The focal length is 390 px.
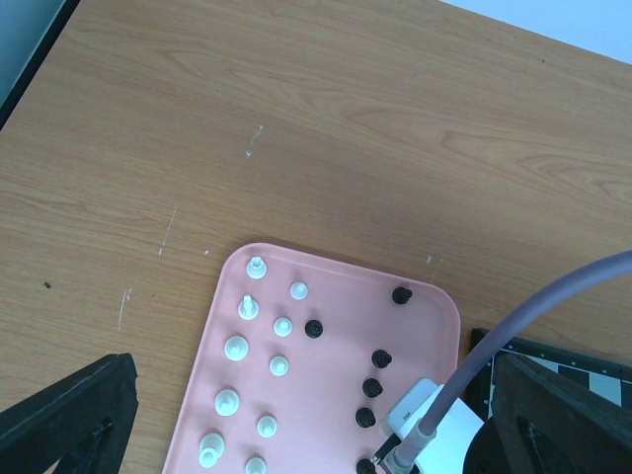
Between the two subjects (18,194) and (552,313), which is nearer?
(18,194)

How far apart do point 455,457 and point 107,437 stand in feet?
0.60

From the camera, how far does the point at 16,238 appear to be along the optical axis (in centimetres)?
32.6

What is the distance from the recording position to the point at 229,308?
13.07 inches

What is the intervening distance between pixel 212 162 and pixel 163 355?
182 millimetres

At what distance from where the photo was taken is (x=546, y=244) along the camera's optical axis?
15.87 inches

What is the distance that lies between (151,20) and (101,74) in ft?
0.28

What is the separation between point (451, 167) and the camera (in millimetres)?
414

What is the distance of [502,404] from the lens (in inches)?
3.54

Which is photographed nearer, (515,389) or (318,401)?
(515,389)

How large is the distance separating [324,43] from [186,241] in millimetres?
273

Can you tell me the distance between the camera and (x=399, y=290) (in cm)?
35.6

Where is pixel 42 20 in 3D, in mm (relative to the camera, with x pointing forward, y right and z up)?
(438, -309, 251)

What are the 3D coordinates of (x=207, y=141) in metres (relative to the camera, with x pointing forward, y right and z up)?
(0.379, -0.103, 0.096)

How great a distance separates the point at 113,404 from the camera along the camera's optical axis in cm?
8.5

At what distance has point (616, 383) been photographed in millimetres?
353

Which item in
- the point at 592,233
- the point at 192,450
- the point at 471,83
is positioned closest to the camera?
the point at 192,450

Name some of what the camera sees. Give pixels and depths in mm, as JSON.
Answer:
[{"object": "table", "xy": [296, 118], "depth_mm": 402}]
